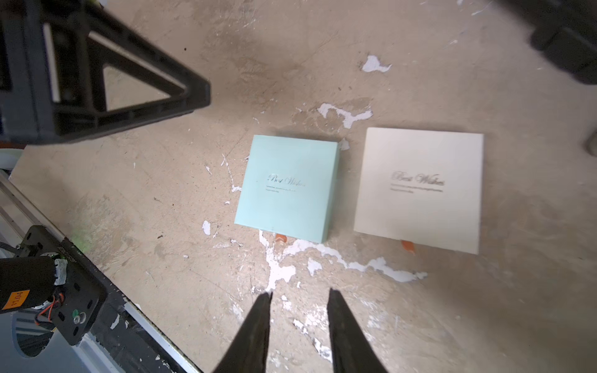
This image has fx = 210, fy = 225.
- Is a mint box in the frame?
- yes
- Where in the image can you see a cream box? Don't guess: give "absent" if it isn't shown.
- (420, 191)
